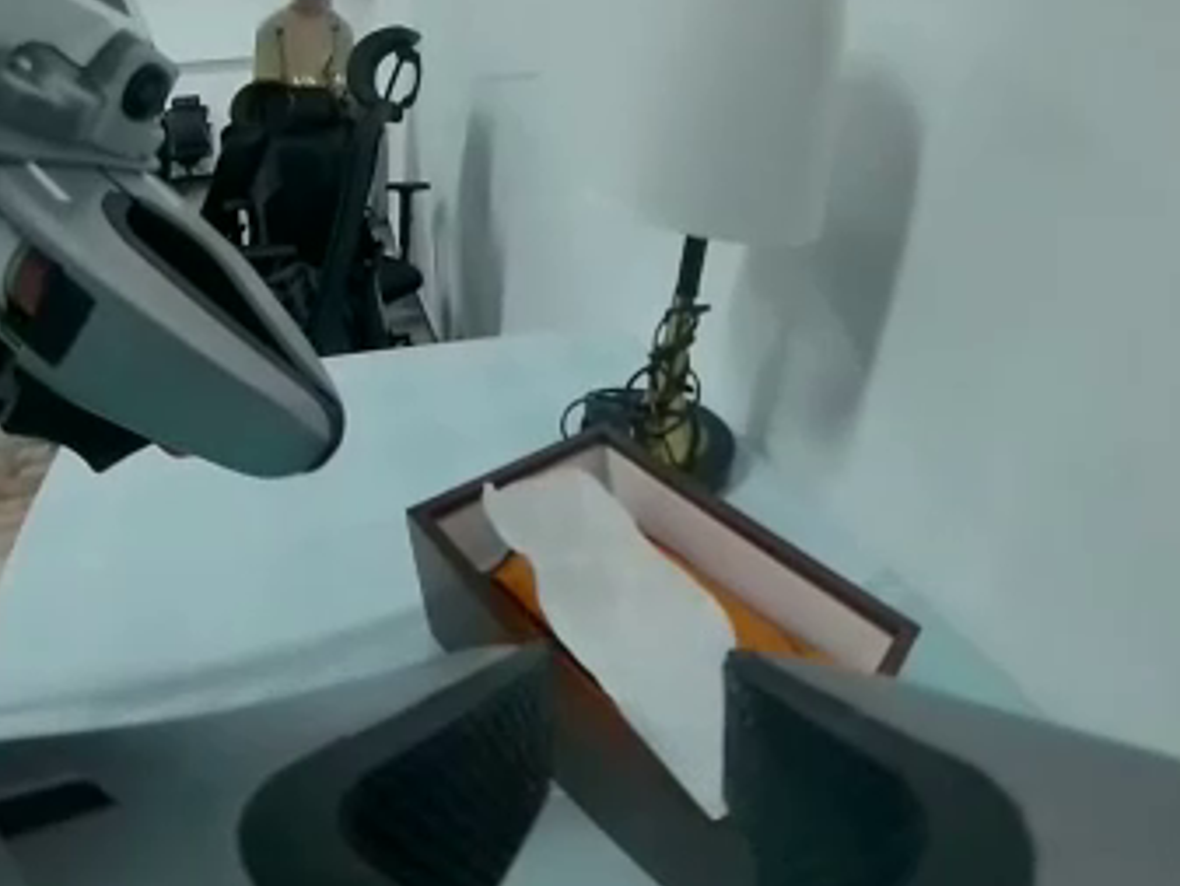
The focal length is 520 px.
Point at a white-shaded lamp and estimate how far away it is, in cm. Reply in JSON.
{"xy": [733, 113], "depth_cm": 25.2}
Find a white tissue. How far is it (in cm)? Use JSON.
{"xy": [663, 688], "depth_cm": 16.4}
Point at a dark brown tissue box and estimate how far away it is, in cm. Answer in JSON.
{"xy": [695, 856], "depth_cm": 14.8}
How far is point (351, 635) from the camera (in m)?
0.262
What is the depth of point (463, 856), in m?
0.069
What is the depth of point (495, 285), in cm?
117.3
